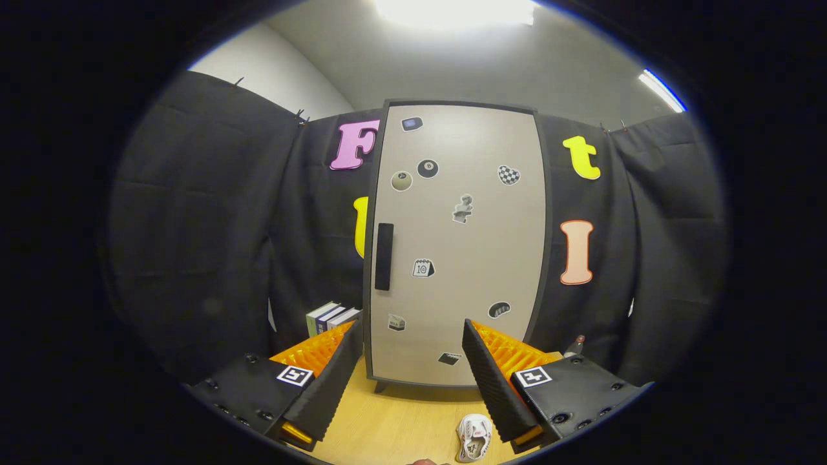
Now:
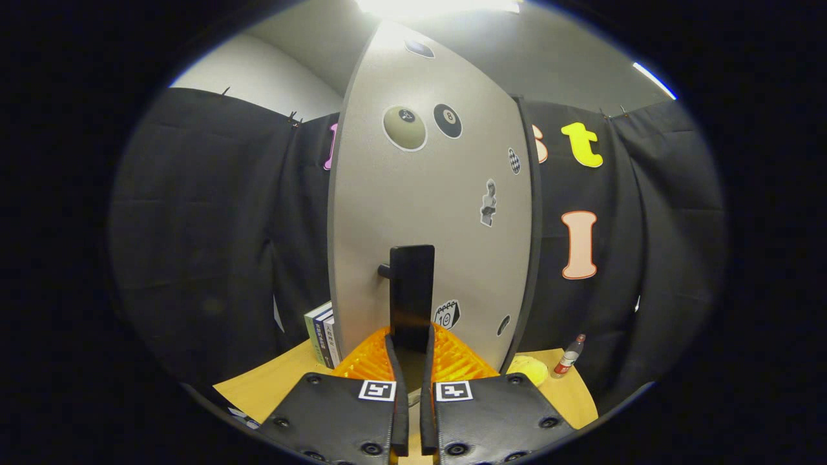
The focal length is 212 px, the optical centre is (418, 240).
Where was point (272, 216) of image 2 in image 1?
[274, 209]
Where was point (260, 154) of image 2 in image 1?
[269, 151]
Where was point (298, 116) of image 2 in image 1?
[305, 114]
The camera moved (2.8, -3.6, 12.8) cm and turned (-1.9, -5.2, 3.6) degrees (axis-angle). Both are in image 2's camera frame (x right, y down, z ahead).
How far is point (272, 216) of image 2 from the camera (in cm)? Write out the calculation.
Same point in image 1: (274, 209)
Lens distortion: too large to triangulate
Depth by eye ≈ 85.6 cm
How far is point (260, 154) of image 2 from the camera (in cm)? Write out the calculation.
Same point in image 1: (269, 151)
Lens distortion: too large to triangulate
Depth by eye ≈ 74.5 cm
